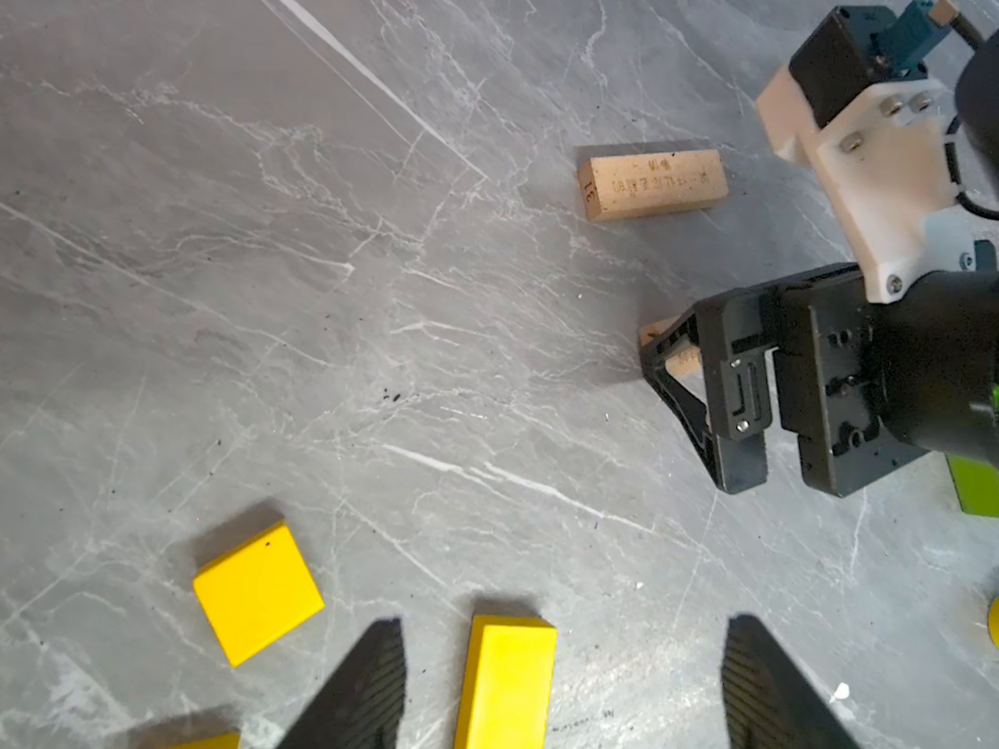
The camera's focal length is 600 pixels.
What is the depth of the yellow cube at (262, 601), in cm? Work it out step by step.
True size ≈ 3.1 cm
Opposite edges: (233, 550), (282, 635)
Apparent size = √((282 - 233)² + (635 - 550)²) = 98 px
Distance from the camera = focal length · true size / apparent size = 600 · 3.1 / 98 = 19.0 cm
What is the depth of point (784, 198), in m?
0.337
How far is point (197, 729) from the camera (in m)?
0.196
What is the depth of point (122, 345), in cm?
20.3
